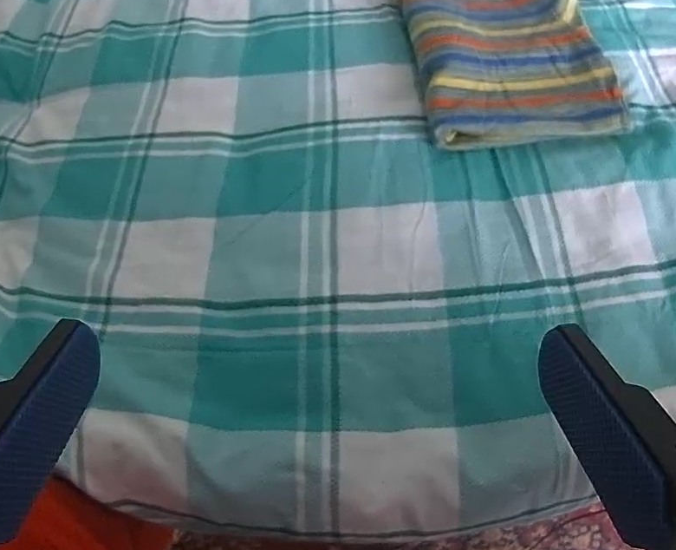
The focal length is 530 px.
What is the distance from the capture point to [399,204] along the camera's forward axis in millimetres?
405

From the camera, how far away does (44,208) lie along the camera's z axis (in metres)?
0.437

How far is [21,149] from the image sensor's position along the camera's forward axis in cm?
47.4

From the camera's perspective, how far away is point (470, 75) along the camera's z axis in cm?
44.4

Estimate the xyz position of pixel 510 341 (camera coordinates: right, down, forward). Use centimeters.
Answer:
(11.4, 4.7, 34.4)

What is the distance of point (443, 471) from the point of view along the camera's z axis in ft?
1.024

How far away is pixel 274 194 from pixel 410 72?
18.0 cm

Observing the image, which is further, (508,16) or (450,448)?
(508,16)

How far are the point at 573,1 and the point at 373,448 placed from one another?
488mm

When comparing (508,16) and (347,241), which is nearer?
(347,241)

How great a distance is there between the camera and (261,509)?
31.4 cm

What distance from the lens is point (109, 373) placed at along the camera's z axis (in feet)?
1.144

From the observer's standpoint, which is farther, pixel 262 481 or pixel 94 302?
pixel 94 302

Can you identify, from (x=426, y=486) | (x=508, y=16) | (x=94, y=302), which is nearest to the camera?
(x=426, y=486)

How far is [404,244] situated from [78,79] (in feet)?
1.316

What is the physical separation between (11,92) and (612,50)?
2.207ft

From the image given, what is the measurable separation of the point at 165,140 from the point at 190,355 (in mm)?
210

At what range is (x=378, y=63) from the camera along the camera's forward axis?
0.479m

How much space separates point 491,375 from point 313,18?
403 mm

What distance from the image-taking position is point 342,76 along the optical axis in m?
0.475

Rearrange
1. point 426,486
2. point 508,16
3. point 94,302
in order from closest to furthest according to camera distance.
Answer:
point 426,486 < point 94,302 < point 508,16

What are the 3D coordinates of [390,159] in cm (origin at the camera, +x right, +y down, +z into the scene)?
(4.3, -9.3, 42.6)

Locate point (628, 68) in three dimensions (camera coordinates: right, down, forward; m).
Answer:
(0.293, -0.190, 0.445)
